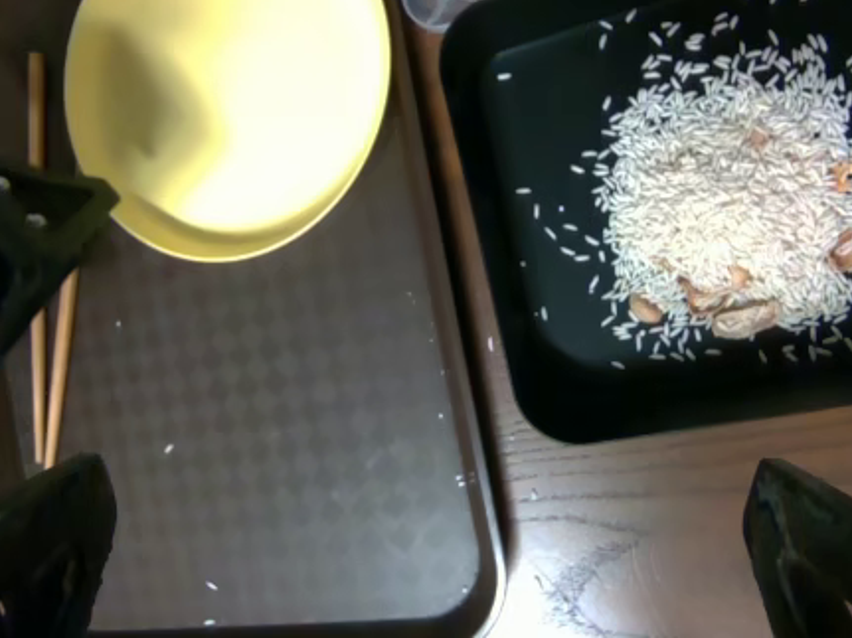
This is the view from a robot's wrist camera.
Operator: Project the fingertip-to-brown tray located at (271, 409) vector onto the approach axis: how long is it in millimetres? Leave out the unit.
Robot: 207
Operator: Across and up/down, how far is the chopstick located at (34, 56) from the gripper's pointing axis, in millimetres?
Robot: left 227, up 36
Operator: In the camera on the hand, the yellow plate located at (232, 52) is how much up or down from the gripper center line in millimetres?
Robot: up 41
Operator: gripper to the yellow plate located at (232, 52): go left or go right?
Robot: left
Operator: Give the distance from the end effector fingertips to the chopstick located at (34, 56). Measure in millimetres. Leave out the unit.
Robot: 391
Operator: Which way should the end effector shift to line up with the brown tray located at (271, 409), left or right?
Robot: left
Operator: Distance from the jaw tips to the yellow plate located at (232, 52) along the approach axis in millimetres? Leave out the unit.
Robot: 283
